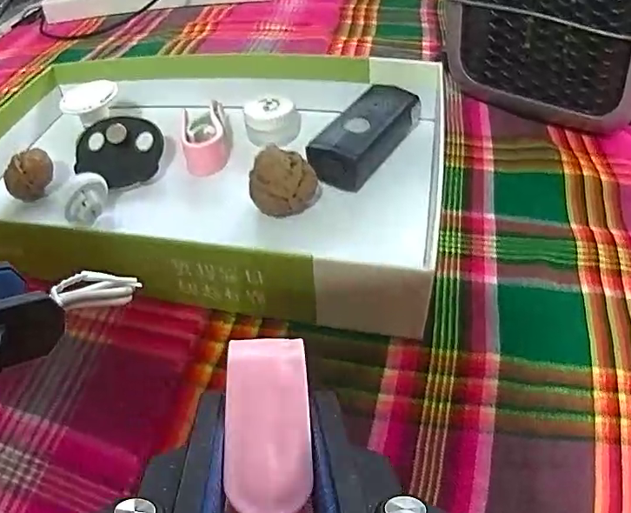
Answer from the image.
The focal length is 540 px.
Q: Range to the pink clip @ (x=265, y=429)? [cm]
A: 10.4 centimetres
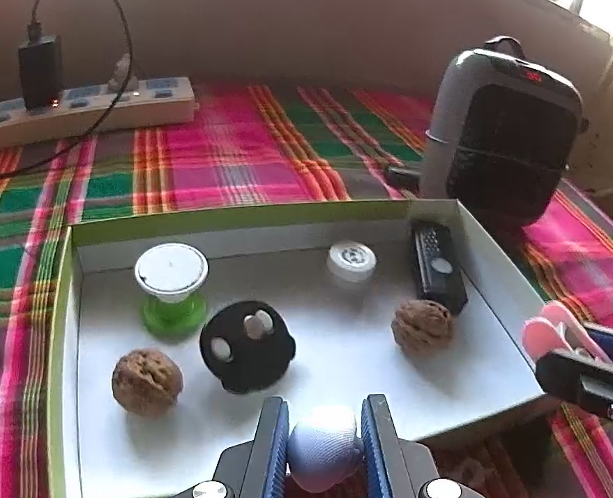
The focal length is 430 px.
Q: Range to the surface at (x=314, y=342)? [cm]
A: 21.1 centimetres
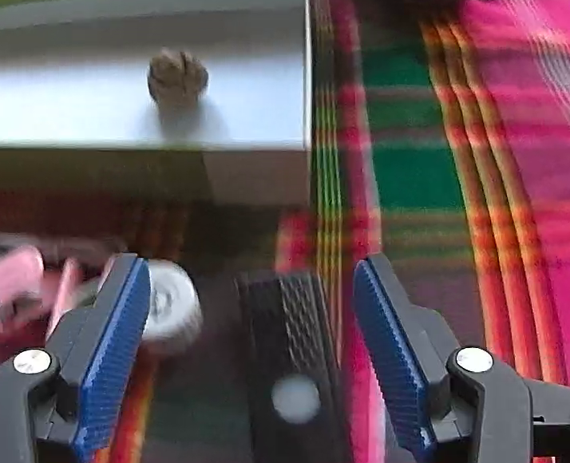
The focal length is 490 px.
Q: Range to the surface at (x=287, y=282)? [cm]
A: 15.4 centimetres
